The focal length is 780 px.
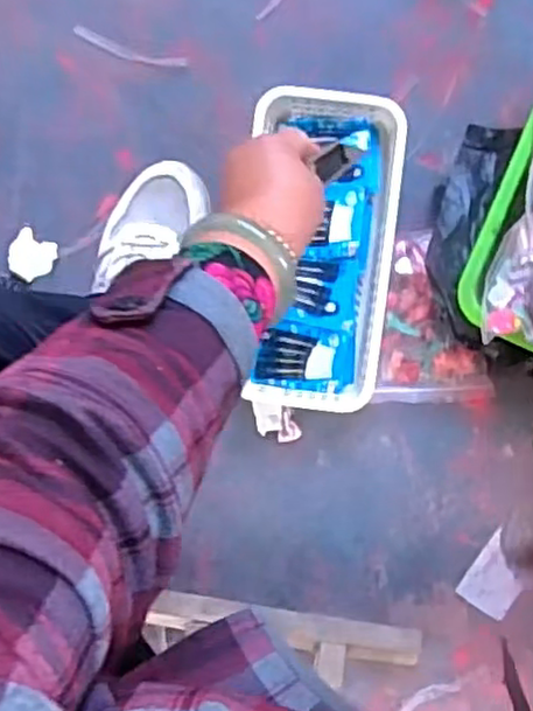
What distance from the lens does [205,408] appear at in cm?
37.6

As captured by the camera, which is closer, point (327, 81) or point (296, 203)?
point (296, 203)

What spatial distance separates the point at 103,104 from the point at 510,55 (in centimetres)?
37.2

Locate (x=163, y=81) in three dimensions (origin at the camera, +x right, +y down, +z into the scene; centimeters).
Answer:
(-9.1, -24.6, 73.1)

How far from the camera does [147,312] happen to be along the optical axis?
1.223 feet

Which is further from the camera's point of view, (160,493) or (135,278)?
(135,278)

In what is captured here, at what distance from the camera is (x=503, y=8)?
70.7 cm

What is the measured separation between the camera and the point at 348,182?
2.250ft

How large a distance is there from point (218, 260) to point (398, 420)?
343 mm

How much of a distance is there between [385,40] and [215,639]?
547mm

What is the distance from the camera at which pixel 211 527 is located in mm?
744

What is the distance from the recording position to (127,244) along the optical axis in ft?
2.27

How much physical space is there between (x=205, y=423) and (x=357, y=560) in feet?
1.34

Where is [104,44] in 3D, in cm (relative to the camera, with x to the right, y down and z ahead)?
(-14.6, -28.1, 74.4)

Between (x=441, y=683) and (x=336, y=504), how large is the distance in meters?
0.20

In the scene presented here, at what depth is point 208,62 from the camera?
0.72 m

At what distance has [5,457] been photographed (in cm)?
28.7

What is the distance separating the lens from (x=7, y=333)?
404 millimetres

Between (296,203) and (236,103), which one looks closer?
(296,203)

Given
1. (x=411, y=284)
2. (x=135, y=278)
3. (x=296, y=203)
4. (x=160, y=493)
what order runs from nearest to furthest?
(x=160, y=493) → (x=135, y=278) → (x=296, y=203) → (x=411, y=284)

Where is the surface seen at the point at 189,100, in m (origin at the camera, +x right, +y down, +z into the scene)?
(-0.067, -0.226, 0.723)

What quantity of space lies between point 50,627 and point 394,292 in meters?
0.51

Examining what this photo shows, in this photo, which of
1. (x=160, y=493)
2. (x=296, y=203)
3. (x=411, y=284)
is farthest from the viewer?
(x=411, y=284)
